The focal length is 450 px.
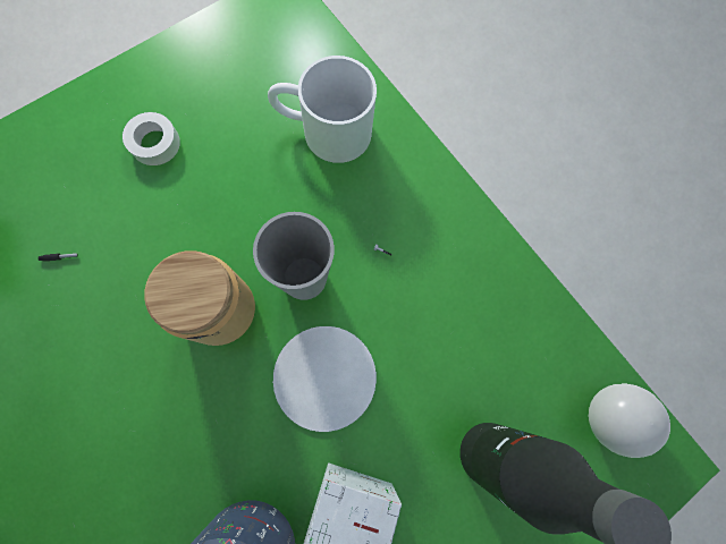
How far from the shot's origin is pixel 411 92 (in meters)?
1.35

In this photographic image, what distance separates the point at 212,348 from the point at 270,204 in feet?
0.54

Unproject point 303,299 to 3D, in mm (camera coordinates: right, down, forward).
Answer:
(-63, 29, 470)

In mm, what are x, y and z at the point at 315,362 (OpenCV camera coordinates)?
(-48, 91, 452)

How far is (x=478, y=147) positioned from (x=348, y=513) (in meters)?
1.16

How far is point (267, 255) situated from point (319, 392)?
148 millimetres

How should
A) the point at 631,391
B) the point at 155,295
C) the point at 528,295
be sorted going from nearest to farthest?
1. the point at 155,295
2. the point at 631,391
3. the point at 528,295

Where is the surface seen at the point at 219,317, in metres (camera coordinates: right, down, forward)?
(-0.118, 0.038, 0.366)

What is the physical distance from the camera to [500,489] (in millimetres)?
329

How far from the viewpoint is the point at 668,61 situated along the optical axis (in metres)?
1.42

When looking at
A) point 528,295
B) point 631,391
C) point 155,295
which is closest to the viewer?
point 155,295

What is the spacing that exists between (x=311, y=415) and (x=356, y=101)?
34.6cm

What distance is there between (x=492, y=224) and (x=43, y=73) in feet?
4.75

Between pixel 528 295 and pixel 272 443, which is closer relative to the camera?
pixel 272 443

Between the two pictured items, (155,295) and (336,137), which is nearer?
(155,295)

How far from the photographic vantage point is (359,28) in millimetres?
1392

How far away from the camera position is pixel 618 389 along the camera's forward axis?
418 millimetres

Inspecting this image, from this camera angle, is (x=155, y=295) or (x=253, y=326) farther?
(x=253, y=326)

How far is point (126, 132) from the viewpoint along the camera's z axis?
0.49 metres

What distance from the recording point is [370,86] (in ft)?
1.50

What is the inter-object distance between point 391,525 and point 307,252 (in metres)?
0.26

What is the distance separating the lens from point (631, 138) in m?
1.34

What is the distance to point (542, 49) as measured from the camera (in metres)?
1.41
